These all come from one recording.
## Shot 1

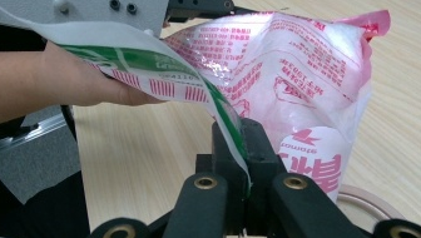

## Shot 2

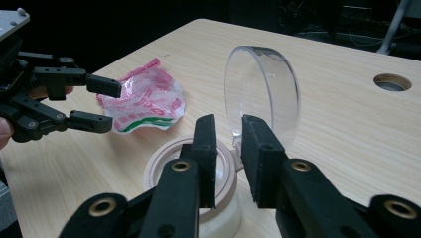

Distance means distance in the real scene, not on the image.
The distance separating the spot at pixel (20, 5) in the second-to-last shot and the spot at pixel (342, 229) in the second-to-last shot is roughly 0.126 m.
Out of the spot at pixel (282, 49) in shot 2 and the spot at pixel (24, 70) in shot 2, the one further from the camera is the spot at pixel (282, 49) in shot 2.
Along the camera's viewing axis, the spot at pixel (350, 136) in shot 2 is 0.287 m out.
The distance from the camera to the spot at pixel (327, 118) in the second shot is 0.315 m.
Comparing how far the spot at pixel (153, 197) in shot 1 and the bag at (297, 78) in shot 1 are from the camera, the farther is the spot at pixel (153, 197) in shot 1.
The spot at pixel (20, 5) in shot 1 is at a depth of 0.101 m.
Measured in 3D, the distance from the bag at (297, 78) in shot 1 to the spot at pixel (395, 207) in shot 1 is 0.174 m.
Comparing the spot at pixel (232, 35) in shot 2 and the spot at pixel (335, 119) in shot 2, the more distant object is the spot at pixel (232, 35) in shot 2.
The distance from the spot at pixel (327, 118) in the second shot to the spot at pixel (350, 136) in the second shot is 0.040 m.
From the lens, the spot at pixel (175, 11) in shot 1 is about 0.180 m away.
